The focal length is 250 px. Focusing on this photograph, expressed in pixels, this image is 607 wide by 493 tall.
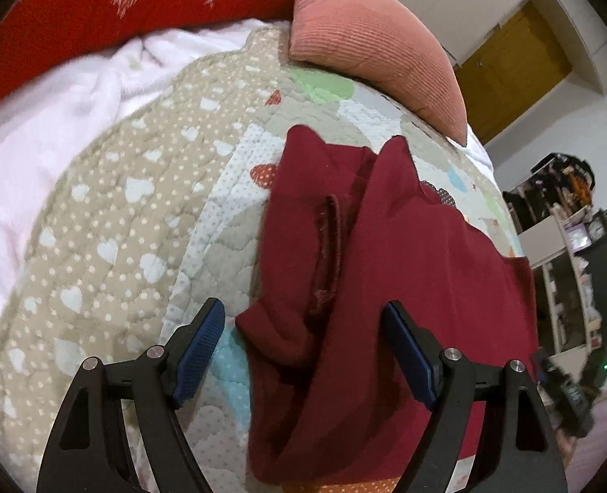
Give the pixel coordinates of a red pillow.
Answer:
(104, 14)

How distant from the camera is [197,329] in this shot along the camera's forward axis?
85 millimetres

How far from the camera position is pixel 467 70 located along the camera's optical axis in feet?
5.45

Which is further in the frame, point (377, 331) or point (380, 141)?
point (380, 141)

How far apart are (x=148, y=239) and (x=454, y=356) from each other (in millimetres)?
144

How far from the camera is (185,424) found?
3.24 inches

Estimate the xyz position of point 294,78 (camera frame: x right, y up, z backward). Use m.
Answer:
(-0.010, 0.193, -0.239)

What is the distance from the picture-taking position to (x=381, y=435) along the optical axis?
94mm

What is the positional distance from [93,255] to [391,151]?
205 mm

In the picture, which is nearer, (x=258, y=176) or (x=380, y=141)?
(x=258, y=176)

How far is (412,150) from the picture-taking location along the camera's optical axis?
300 millimetres

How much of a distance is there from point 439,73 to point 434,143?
0.13 metres

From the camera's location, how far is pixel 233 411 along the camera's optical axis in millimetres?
96

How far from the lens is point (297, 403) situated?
10.4 centimetres

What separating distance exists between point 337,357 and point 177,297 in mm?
81

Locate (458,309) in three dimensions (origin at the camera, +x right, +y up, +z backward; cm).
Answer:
(11.6, -4.8, -15.7)

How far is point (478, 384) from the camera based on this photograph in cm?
5.8

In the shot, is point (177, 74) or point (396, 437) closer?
point (396, 437)
